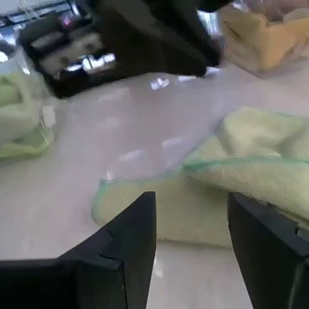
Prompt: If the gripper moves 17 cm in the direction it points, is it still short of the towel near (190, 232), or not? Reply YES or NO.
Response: NO

